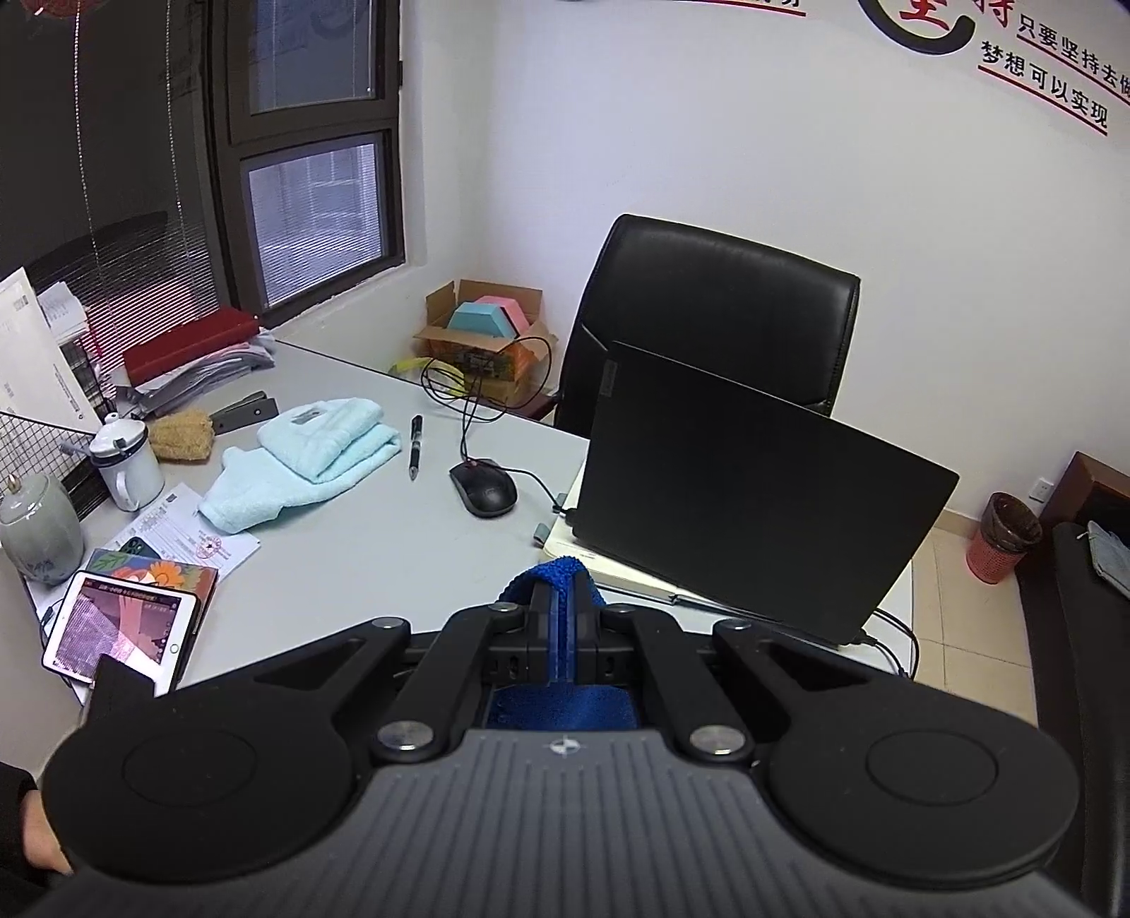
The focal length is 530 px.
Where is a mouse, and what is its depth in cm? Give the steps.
Location: (488, 492)
Edge pixels: (462, 499), (509, 475)
Span in pixels = √((509 − 462)² + (499 − 475)²) = 53 px
Real span ≈ 6.2 cm
Distance from the camera = focal length × real span / span in pixels = 530 × 6.2 / 53 = 62.0 cm
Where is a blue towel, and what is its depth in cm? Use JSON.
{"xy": [319, 448], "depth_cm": 62.6}
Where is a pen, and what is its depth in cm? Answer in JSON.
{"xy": [417, 422], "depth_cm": 73.6}
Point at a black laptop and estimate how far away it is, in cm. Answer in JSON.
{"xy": [739, 495], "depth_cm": 42.1}
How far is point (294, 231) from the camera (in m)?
1.334
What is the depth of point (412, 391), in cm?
81.9
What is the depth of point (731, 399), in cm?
38.5
